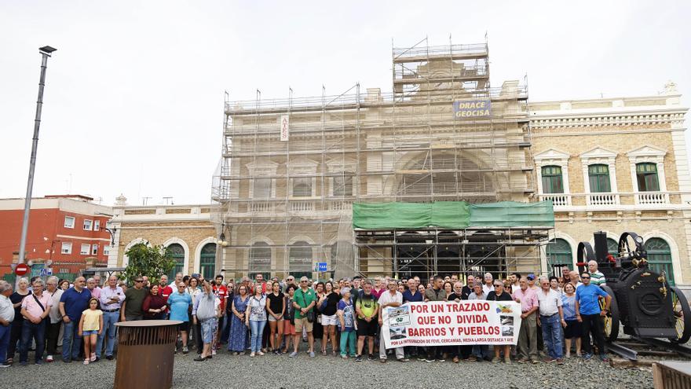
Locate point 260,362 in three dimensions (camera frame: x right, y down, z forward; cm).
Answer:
(-163, 322, 839)

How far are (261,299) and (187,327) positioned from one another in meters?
1.90

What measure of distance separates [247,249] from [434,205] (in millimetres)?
9394

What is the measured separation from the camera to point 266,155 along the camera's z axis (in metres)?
21.0

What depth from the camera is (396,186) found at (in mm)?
20031

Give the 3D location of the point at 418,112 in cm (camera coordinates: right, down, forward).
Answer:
(348, -387, 2075)

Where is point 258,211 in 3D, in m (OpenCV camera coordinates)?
(-4.13, 0.82, 20.86)

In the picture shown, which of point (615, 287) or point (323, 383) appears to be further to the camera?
point (615, 287)

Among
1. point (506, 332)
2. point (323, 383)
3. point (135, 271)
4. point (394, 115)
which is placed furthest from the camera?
point (394, 115)

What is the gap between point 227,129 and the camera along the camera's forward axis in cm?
2212

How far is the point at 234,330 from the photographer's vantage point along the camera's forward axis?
930 cm

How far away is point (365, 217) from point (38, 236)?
1229 inches

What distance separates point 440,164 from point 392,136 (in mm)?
2726

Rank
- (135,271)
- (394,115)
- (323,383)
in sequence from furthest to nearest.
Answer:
1. (394,115)
2. (135,271)
3. (323,383)

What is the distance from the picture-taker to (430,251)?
776 inches

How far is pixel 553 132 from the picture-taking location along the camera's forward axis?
70.4 feet

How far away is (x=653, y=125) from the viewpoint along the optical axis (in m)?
20.7

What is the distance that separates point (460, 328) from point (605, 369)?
8.18 ft

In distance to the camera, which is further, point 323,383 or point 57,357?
point 57,357

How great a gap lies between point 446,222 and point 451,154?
5.02 metres

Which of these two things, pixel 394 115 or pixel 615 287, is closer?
pixel 615 287

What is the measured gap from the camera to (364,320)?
341 inches

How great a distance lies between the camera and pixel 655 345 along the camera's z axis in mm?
9117
